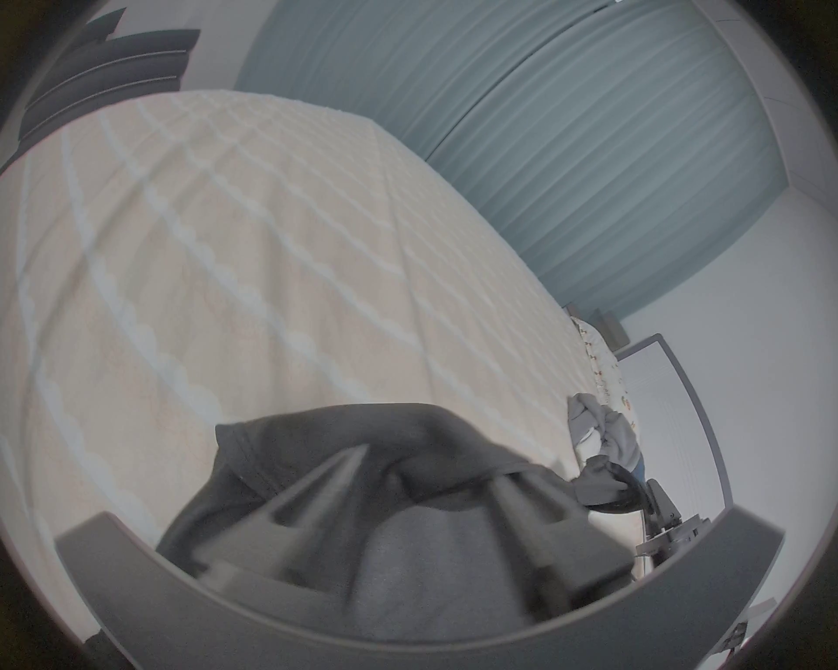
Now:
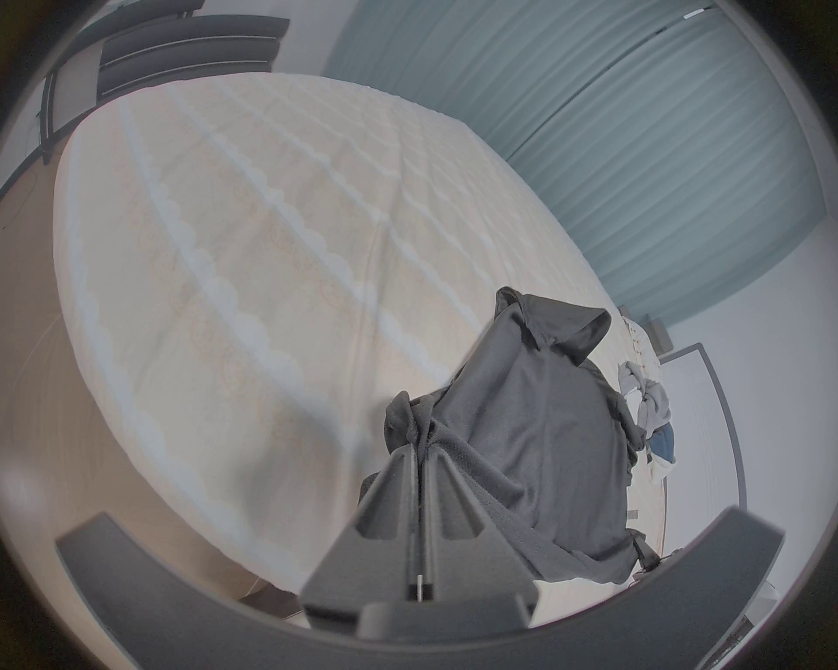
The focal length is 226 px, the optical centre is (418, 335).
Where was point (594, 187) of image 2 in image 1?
[526, 180]
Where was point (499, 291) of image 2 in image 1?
[232, 428]
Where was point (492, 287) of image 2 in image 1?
[212, 424]
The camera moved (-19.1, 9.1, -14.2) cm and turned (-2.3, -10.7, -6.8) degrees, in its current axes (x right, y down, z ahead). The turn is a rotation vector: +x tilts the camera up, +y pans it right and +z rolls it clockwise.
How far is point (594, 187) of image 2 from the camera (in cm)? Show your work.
Match in image 1: (526, 180)
Lens distortion: too large to triangulate
Depth by eye ≈ 98.6 cm
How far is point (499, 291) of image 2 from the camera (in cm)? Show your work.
Match in image 1: (232, 428)
Lens distortion: too large to triangulate
Depth by eye ≈ 26.5 cm
